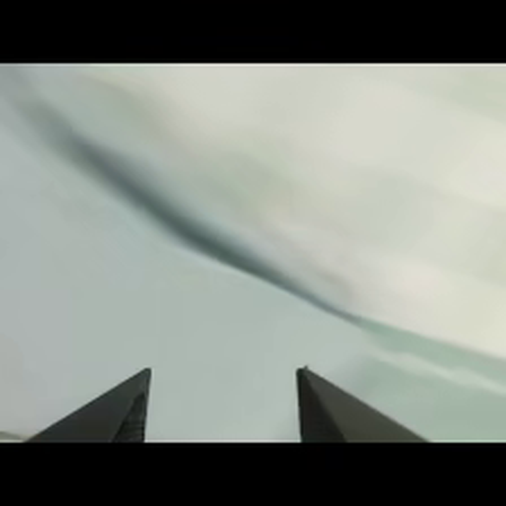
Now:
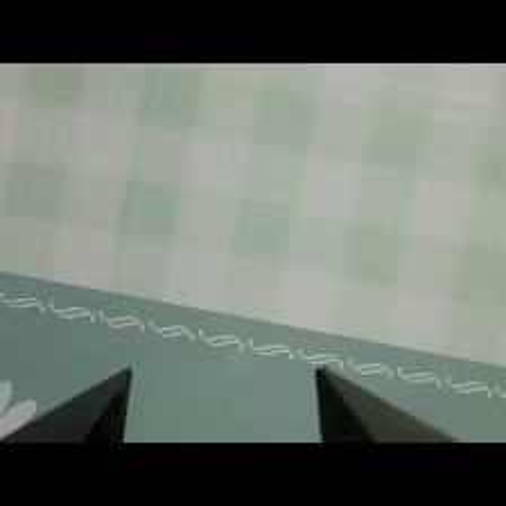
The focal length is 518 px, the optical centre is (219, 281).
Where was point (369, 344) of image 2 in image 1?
out of view
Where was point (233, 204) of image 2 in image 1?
out of view
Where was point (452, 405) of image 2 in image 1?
out of view
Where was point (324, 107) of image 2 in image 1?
out of view
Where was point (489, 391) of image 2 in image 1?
out of view
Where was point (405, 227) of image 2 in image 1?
out of view
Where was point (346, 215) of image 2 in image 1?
out of view
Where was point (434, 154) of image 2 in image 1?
out of view
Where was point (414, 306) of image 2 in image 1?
out of view
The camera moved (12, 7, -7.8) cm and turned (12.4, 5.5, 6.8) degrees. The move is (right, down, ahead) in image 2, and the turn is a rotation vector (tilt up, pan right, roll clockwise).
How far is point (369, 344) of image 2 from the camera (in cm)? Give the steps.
Match in image 1: out of view, so can't triangulate
Estimated depth ≈ 37.8 cm
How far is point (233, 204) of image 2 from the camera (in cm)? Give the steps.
Match in image 1: out of view, so can't triangulate
Estimated depth ≈ 37.6 cm
